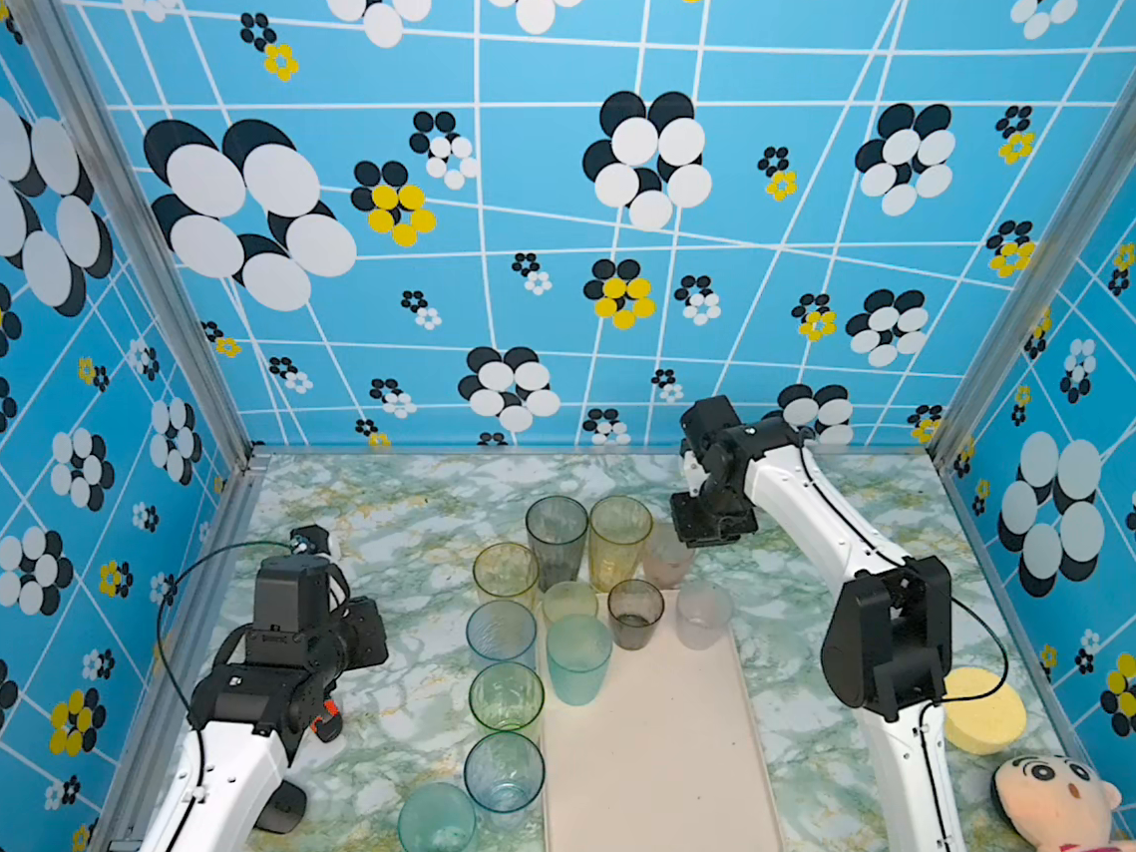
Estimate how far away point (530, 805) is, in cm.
73.7
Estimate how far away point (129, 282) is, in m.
0.958
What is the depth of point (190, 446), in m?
1.130
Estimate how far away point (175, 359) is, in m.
1.076
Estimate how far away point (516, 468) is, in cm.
121.2
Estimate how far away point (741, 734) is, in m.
0.926
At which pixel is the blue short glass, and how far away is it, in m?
(498, 630), 0.929 m
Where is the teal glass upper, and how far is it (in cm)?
(581, 650), 93.9 cm
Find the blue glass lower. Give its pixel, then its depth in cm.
(503, 779), 86.0 cm
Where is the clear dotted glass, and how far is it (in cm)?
(701, 612), 100.9 cm
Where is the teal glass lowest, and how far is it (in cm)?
(439, 827), 84.3 cm
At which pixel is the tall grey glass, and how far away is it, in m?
(556, 542), 0.957 m
